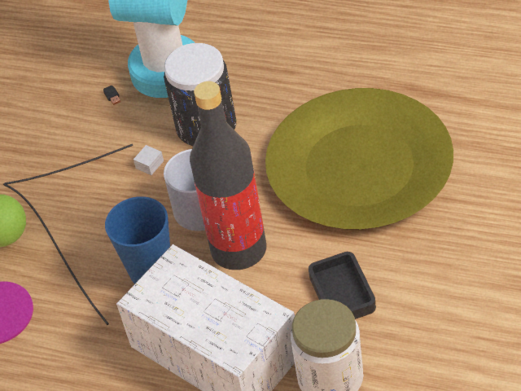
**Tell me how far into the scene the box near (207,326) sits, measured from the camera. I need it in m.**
1.59 meters.

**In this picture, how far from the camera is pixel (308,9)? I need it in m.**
2.07 meters.

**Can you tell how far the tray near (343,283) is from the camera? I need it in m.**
1.72 meters.

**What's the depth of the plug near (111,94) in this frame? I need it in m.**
1.98 meters.

